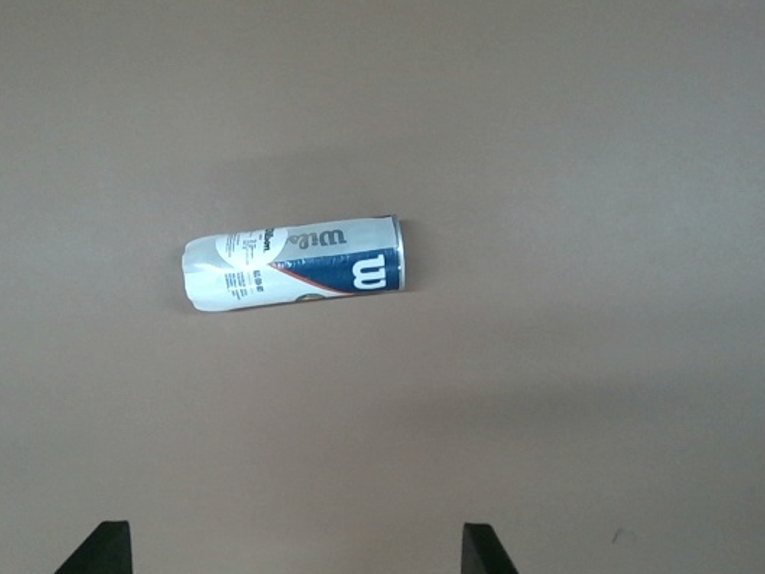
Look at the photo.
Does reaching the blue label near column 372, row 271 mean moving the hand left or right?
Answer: right
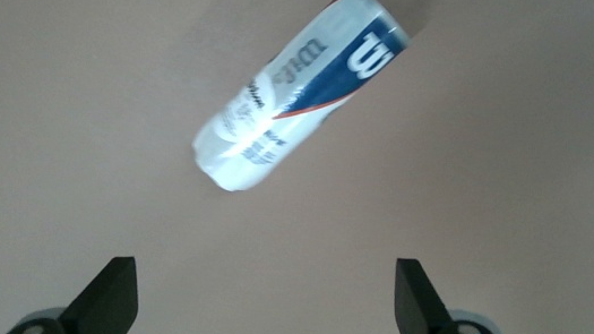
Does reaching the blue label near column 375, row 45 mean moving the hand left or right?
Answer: right
